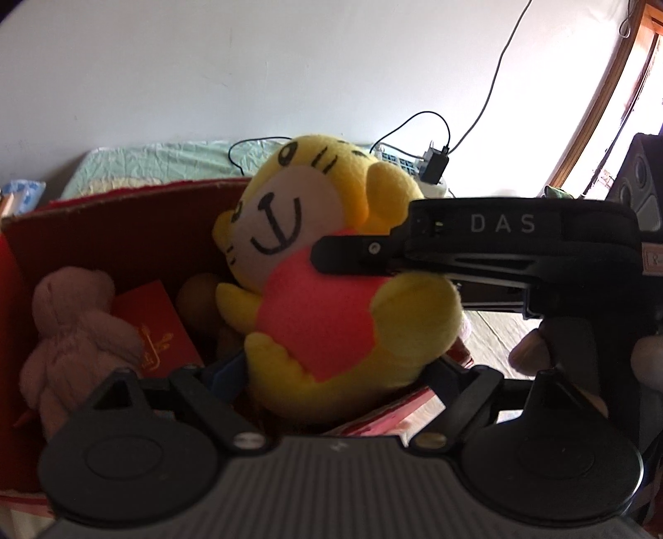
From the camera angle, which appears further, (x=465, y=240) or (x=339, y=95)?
(x=339, y=95)

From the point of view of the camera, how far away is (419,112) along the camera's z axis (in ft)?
2.20

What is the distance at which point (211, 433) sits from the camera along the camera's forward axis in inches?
2.47

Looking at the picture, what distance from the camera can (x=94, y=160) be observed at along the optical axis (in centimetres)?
38.0

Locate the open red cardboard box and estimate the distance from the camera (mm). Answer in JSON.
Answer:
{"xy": [124, 203], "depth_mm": 170}

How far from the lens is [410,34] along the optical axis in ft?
1.63

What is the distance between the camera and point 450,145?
787 mm

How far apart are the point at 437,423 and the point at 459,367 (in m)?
0.05

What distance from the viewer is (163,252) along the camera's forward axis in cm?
21.4

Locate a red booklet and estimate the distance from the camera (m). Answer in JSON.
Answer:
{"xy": [160, 332], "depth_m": 0.195}

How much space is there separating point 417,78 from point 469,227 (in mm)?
685

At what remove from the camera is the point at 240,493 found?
43 mm

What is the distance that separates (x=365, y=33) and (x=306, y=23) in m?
0.12

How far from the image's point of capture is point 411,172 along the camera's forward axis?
585mm

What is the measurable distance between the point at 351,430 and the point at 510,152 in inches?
43.56

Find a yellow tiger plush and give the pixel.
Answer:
(327, 299)

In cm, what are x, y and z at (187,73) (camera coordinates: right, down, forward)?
(-26.9, -35.2, 40.3)

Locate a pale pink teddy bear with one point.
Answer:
(71, 324)

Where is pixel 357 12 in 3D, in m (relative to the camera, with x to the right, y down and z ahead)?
(0.030, -0.503, 0.431)

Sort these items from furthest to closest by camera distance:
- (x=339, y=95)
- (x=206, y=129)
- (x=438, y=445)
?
(x=339, y=95)
(x=206, y=129)
(x=438, y=445)

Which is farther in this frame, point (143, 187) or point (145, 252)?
point (145, 252)
